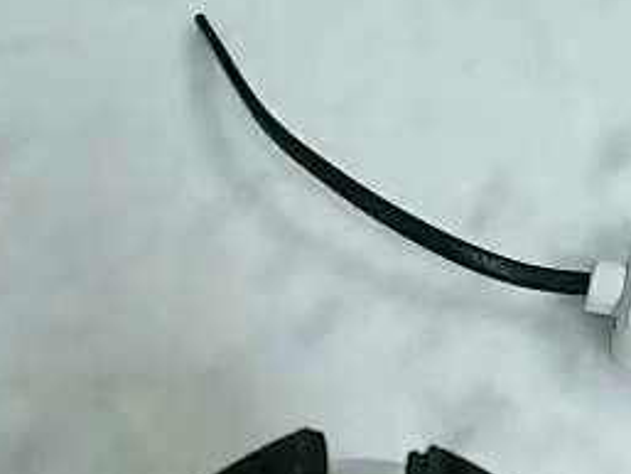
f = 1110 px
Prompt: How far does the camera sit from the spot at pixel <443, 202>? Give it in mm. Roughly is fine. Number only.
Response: 264

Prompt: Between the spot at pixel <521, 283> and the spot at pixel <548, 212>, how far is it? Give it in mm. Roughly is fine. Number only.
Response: 25

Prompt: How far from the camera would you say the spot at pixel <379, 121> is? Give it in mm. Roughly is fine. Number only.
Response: 278

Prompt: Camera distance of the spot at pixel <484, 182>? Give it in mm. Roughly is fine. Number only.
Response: 265

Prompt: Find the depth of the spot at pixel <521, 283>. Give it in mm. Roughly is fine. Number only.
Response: 243

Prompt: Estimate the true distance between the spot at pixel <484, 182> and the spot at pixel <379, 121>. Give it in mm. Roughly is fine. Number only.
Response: 32

